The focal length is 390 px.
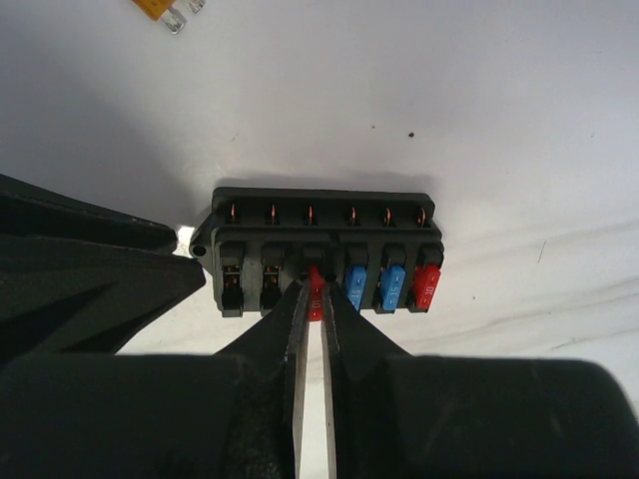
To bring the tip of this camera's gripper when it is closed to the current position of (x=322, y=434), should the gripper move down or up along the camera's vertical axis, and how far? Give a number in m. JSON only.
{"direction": "down", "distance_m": 0.114}

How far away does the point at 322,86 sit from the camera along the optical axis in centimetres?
14.5

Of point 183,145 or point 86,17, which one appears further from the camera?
point 183,145

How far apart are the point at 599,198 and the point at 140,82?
208 millimetres

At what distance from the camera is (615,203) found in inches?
7.54

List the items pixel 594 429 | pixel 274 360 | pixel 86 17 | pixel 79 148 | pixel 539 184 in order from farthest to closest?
pixel 539 184
pixel 79 148
pixel 86 17
pixel 274 360
pixel 594 429

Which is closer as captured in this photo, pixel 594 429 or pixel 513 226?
pixel 594 429

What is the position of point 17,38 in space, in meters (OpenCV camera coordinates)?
(-0.098, -0.066, 0.126)

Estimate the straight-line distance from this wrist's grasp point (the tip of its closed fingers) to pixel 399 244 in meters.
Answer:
0.040

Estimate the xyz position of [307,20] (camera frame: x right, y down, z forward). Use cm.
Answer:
(-0.5, -7.6, 13.3)

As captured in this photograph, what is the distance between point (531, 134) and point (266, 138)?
0.112m

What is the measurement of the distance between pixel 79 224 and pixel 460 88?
0.150 meters

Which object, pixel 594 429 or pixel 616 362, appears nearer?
pixel 594 429

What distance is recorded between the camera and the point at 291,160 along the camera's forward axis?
0.159m

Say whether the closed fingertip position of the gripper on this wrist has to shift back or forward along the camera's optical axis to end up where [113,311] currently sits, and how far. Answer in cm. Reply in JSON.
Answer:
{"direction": "back", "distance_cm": 1.9}

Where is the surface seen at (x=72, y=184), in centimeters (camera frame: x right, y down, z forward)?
(-9.9, -2.3, 15.3)

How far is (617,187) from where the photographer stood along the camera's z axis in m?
0.186

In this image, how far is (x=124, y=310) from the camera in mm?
134

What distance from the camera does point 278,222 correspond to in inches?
6.14

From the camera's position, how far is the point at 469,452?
0.029m

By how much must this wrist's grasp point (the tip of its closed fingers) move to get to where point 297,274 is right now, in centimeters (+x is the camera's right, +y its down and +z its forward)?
(-0.4, -0.5, 0.5)

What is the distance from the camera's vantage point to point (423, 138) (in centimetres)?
16.1

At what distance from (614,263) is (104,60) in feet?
0.852

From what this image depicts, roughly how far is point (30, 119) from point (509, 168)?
191 mm

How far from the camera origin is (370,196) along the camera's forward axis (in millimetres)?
166

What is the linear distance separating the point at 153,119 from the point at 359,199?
0.278 ft

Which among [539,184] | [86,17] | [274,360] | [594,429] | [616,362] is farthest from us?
[616,362]
